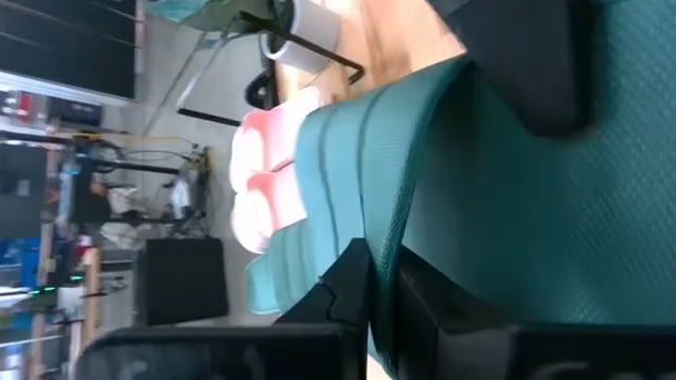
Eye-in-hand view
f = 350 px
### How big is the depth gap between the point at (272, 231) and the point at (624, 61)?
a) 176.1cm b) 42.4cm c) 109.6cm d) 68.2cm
b)

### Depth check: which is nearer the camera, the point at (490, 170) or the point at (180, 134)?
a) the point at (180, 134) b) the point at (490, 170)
b)

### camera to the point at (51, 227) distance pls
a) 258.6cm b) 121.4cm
a)

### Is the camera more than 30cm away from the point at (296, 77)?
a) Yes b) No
a)

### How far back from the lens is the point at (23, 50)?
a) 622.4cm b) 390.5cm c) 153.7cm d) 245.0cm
b)

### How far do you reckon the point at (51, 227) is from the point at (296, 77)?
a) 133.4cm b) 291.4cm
b)

